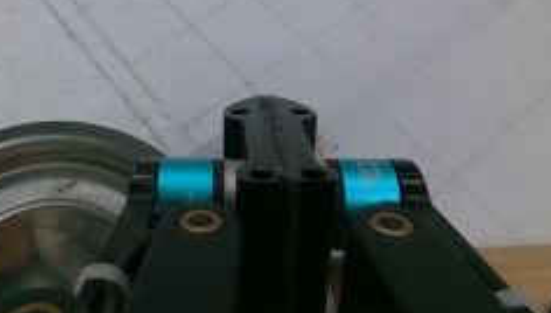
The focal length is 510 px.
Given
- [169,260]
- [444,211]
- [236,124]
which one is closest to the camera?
[169,260]

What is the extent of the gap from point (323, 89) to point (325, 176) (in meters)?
0.052

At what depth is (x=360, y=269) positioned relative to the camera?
6.9 cm

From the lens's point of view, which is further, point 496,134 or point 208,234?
point 496,134

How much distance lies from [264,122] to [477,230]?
0.054m

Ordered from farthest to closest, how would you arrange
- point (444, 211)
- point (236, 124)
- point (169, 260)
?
point (444, 211) → point (236, 124) → point (169, 260)

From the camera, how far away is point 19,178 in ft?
0.308

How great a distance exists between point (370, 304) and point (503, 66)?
0.088 metres

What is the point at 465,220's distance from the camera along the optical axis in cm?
11.3

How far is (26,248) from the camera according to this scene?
0.295ft

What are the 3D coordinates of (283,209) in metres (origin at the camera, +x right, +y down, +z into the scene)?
(0.001, 0.007, 0.074)

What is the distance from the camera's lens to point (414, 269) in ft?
0.209

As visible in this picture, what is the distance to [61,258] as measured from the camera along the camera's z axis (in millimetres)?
90

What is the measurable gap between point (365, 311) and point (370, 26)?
85mm

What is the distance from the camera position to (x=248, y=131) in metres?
0.085

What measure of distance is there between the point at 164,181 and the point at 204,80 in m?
0.049

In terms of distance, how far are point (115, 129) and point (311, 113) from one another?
0.153ft

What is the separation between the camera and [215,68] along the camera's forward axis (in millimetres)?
124

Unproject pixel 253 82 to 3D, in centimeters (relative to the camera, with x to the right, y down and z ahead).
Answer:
(-0.6, -1.8, 12.3)

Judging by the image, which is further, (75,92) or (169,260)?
(75,92)

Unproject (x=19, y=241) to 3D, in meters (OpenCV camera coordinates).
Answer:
(-0.047, 0.016, 0.090)

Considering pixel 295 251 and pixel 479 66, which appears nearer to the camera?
pixel 295 251

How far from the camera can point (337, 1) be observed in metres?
0.136
